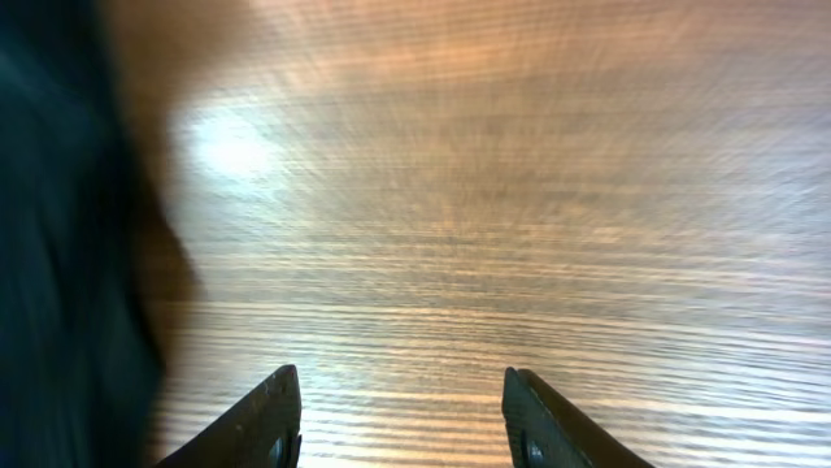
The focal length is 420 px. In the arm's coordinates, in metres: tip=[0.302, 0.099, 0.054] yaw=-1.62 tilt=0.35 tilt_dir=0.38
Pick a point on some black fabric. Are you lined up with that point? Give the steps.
Black fabric: pixel (79, 359)
Where the gripper would land: (438, 304)
Offset right in the picture ≈ -0.149 m
Offset up in the picture ≈ -0.028 m
Picture right, in the arm's axes = (cos(yaw), sin(yaw)) = (cos(-1.62), sin(-1.62)) = (-0.049, -0.999)
Picture up, in the arm's axes = (-sin(yaw), cos(yaw)) = (0.999, -0.049)
Move = offset right × picture right + offset up × picture up = -0.149 × (-0.049, -0.999) + (-0.028) × (0.999, -0.049) = (-0.021, 0.150) m
Goal = tip + move = (0.302, 0.099) + (-0.021, 0.150) = (0.281, 0.249) m
Length of the move = √((-0.021)² + 0.150²) = 0.151 m
Lined up (within 0.02 m)? 0.151 ≥ 0.02, so no
